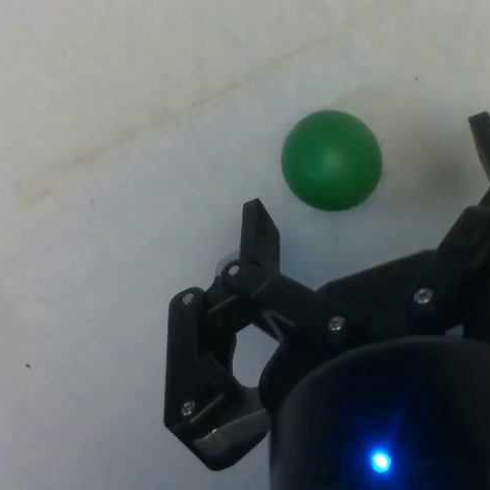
the small green ball seen at <332, 158> distance from lens:
25.0cm
breadth of the small green ball seen at <332, 158>:
4.1cm
